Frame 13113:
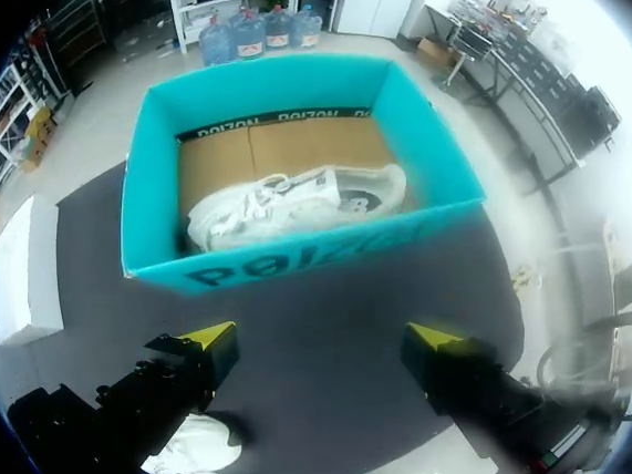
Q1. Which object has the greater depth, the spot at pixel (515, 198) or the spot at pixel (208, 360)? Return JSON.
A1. {"result": "spot at pixel (515, 198)"}

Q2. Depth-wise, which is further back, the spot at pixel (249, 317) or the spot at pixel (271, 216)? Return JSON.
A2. {"result": "spot at pixel (249, 317)"}

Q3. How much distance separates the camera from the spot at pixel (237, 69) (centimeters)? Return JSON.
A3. {"result_cm": 26.6}

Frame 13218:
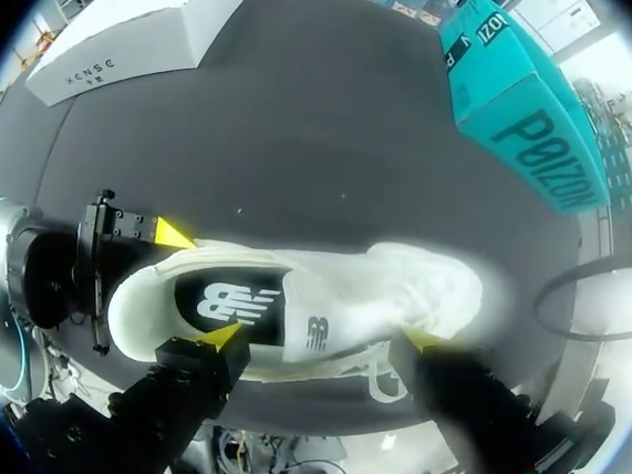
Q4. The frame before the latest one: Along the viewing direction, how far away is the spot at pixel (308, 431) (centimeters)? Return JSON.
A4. {"result_cm": 26.0}

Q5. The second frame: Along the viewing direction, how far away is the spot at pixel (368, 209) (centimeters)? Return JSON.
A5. {"result_cm": 22.3}

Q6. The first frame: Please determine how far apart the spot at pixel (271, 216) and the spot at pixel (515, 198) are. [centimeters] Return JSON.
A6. {"result_cm": 221.6}

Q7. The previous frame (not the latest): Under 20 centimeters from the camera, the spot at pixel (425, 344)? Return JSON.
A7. {"result": true}

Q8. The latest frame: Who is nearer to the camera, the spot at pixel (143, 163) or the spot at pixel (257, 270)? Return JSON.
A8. {"result": "spot at pixel (257, 270)"}

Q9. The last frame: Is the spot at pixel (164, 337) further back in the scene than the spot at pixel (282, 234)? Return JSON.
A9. {"result": false}

